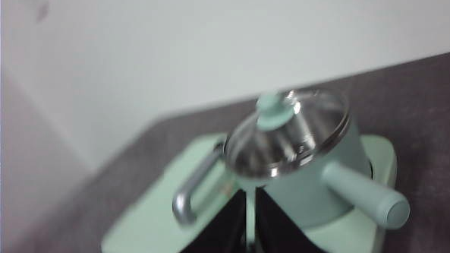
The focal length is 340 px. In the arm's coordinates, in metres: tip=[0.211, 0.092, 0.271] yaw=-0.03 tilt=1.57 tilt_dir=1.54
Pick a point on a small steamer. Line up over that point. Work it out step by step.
Small steamer: pixel (303, 164)
Where the gripper would land: below the picture
Error right in the picture ≈ 0.005 m
Error up in the picture ≈ 0.188 m
Picture right, in the arm's axes = (cos(yaw), sin(yaw)) = (cos(-0.03), sin(-0.03)) = (1.000, -0.030)
Picture up, in the arm's axes = (-sin(yaw), cos(yaw)) = (0.030, 1.000)
Move = error right × picture right + error up × picture up = 0.005 × (1.000, -0.030) + 0.188 × (0.030, 1.000) = (0.011, 0.188) m
Target = tip + move = (0.211, 0.092) + (0.011, 0.188) = (0.222, 0.280) m
Distance to move = √(0.011² + 0.188²) = 0.188 m
Lined up already (within 0.02 m)? 0.188 ≥ 0.02, so no
